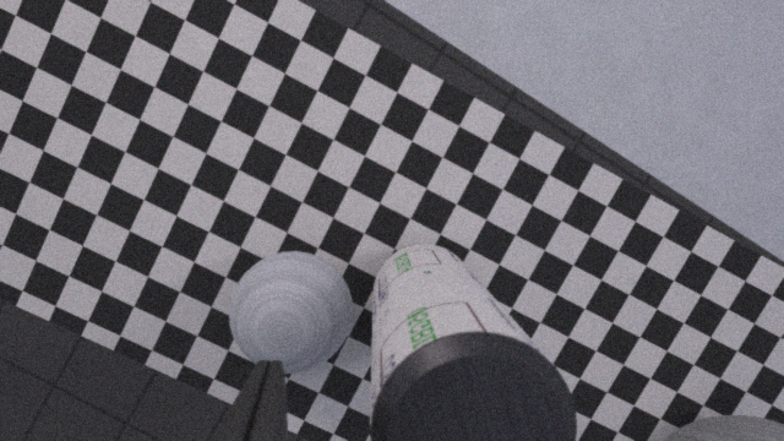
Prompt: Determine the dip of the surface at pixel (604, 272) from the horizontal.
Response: 0 deg

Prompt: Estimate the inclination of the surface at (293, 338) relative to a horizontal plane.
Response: 11 deg

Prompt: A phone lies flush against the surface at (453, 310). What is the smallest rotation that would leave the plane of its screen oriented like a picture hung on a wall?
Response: 0 deg

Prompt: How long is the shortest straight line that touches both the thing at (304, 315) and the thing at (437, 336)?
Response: 1 centimeter

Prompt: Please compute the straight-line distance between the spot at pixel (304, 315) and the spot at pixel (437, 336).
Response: 9 centimeters

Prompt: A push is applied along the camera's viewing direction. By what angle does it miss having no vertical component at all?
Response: 83 deg

